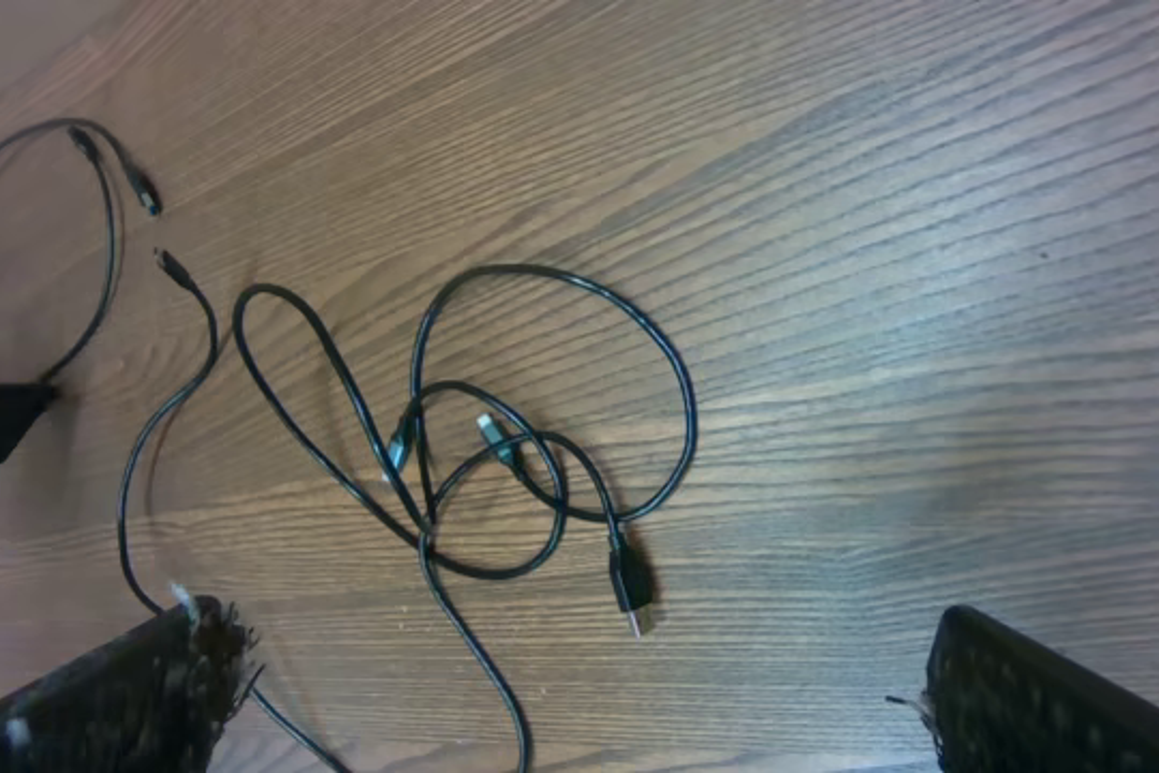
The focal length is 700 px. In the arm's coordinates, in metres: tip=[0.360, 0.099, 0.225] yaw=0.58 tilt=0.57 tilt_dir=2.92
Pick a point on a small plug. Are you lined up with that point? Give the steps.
Small plug: pixel (632, 578)
Where the gripper would land: (816, 449)
Error right in the picture ≈ -0.085 m
Error up in the picture ≈ -0.068 m
Picture right, in the arm's axes = (cos(yaw), sin(yaw)) = (cos(0.58), sin(0.58)) = (0.836, 0.548)
Picture up, in the arm's axes = (-sin(yaw), cos(yaw)) = (-0.548, 0.836)
Move = error right × picture right + error up × picture up = -0.085 × (0.836, 0.548) + (-0.068) × (-0.548, 0.836) = (-0.034, -0.103) m
New position = tip + move = (0.360, 0.099) + (-0.034, -0.103) = (0.326, -0.004) m
Distance to move = √((-0.034)² + (-0.103)²) = 0.108 m
Lined up (within 0.02 m)? 0.108 ≥ 0.02, so no
